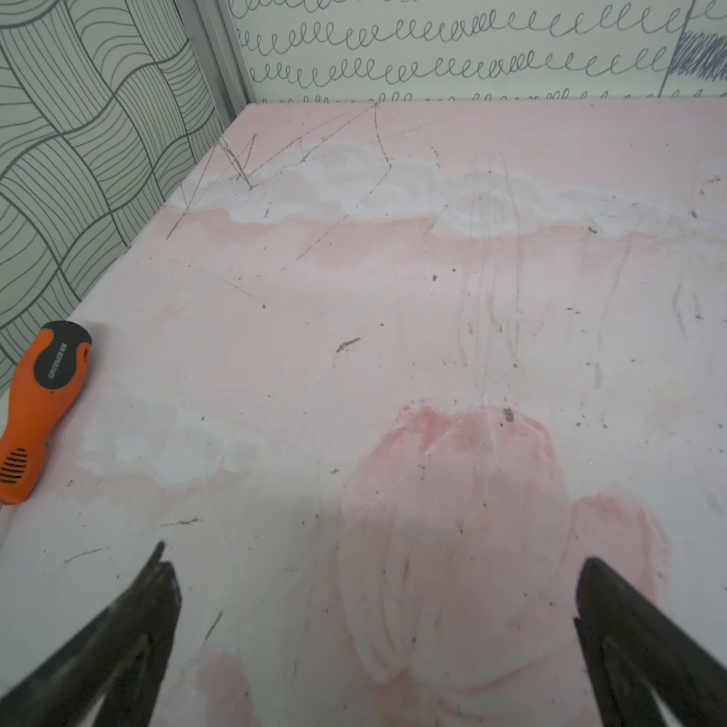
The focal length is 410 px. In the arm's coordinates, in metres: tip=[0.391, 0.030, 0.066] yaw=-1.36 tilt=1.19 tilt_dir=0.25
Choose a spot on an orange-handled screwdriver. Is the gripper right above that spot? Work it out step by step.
Orange-handled screwdriver: pixel (39, 409)
Spot straight below the gripper: (396, 628)
Gap right in the image ≈ -0.160 m
Gap up in the image ≈ 0.080 m
Image right, in the arm's axes = (cos(yaw), sin(yaw)) = (cos(-1.36), sin(-1.36)) = (0.209, -0.978)
Image up, in the arm's axes = (-sin(yaw), cos(yaw)) = (0.978, 0.209)
Move = gap right * image right + gap up * image up = -0.160 * (0.209, -0.978) + 0.080 * (0.978, 0.209) = (0.045, 0.173) m
Target = tip + move = (0.391, 0.030) + (0.045, 0.173) = (0.436, 0.203) m
Length of the move = sqrt(0.045^2 + 0.173^2) = 0.179 m
Lined up (within 0.02 m)? 0.179 >= 0.02, so no
